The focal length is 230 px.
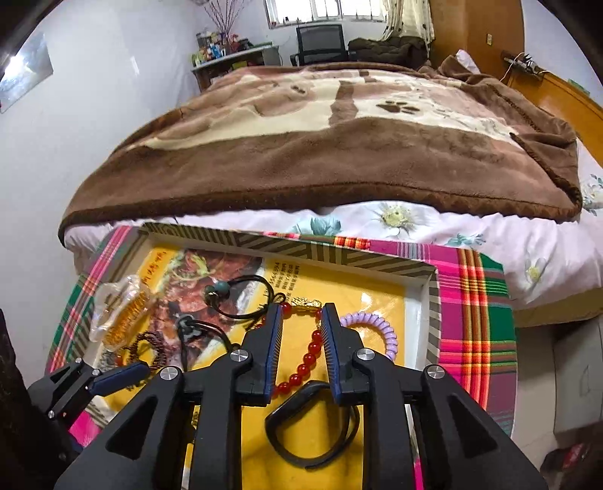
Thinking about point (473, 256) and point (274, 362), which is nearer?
point (274, 362)

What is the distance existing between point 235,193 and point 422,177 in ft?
1.068

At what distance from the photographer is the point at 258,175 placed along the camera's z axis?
0.395 metres

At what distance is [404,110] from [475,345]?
67.4cm

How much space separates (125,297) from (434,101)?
100.3 cm

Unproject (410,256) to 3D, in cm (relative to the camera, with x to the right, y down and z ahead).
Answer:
(10.7, 0.3, 20.5)

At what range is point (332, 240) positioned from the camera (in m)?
0.228

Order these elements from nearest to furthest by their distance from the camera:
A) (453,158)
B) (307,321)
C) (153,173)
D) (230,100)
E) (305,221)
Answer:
(307,321), (305,221), (453,158), (153,173), (230,100)

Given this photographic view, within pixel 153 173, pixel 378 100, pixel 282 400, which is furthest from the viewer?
pixel 378 100

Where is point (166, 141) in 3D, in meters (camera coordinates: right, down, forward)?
(-0.371, -0.309, 0.512)

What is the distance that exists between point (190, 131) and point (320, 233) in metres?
0.519

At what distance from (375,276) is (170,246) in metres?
0.240

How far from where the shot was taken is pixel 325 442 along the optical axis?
121mm

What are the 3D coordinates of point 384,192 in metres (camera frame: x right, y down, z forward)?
(0.126, -0.090, 0.323)

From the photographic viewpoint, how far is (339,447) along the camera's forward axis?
108 mm

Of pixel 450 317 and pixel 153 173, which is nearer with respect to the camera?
pixel 450 317

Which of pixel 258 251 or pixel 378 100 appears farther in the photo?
pixel 378 100

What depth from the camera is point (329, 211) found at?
33.1 cm

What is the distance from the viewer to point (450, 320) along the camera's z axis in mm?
161

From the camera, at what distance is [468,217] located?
0.951 ft

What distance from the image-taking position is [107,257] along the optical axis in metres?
0.279

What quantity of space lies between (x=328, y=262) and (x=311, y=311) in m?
0.044

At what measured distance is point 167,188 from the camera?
0.412 metres
